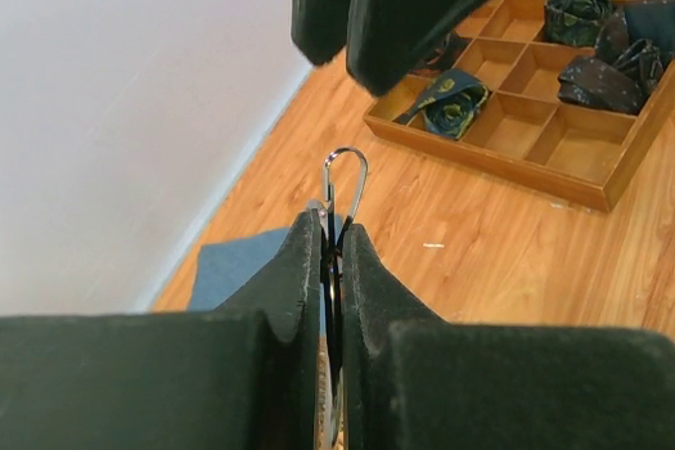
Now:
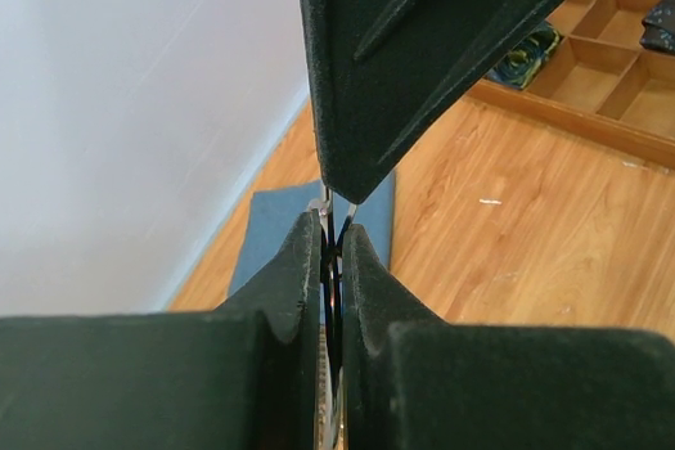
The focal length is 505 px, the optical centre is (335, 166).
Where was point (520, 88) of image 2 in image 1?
[455, 138]
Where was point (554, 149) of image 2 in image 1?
[490, 194]
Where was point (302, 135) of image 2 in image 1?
[249, 189]
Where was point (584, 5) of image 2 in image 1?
[508, 64]
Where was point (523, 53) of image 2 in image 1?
[457, 107]
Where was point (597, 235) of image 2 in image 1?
[532, 272]
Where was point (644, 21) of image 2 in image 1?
[559, 78]
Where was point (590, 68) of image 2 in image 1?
[517, 120]
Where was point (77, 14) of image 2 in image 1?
[23, 69]
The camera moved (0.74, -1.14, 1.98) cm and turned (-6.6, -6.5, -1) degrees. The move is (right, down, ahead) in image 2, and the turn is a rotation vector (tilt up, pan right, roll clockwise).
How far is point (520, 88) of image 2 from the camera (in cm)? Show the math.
Match in image 1: (455, 138)
Lens distortion: small
Corrected for the turn = (455, 138) rotated by (6.6, 6.5, 1) degrees = (521, 80)
Disparity in y = 80 - 88 = -8 px, too small to triangulate
Depth by eye ≈ 56.0 cm
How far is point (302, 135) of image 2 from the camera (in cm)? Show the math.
Match in image 1: (249, 189)
Lens distortion: small
Corrected for the turn = (249, 189) rotated by (6.6, 6.5, 1) degrees = (307, 130)
Disparity in x = 307 - 302 = 5 px, too small to triangulate
Depth by eye ≈ 83.5 cm
